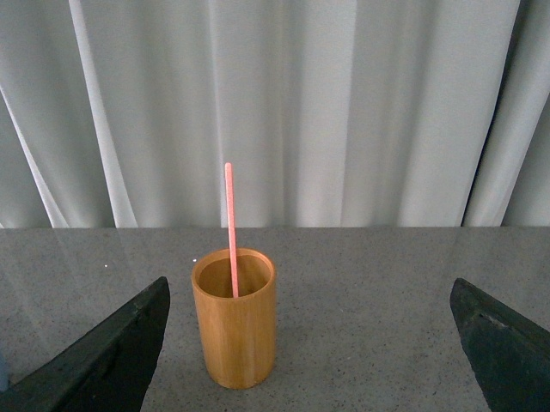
Input: how far to strafe and how far to raise or lower to aim at the cup at (235, 325)
Reply in plain English.
Output: Move 4.6 centimetres left and 18.5 centimetres down to align with the cup at (235, 325).
Input: How much further along its pointing direction must the tool tip go to reach the level of the cup at (235, 325)? Reply in plain English.
Output: Approx. 14.8 centimetres.
